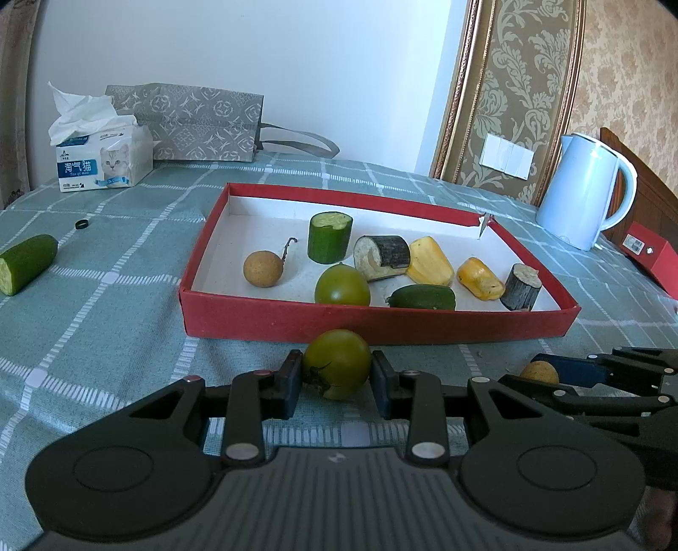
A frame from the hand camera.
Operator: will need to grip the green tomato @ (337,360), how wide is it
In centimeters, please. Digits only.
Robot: 3.0
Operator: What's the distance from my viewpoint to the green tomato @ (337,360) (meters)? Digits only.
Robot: 0.134
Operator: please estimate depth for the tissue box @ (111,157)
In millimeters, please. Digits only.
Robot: 315
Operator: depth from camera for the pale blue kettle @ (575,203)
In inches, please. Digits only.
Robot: 19.8
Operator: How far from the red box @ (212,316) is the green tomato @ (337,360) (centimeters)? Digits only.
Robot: 7.6
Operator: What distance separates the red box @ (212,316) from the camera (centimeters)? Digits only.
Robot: 16.5
